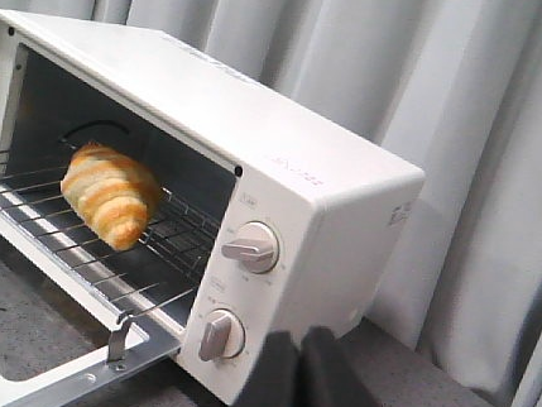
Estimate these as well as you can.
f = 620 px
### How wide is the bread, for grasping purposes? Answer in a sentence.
That'd be about 3.4 inches.

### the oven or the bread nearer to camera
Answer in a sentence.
It's the oven.

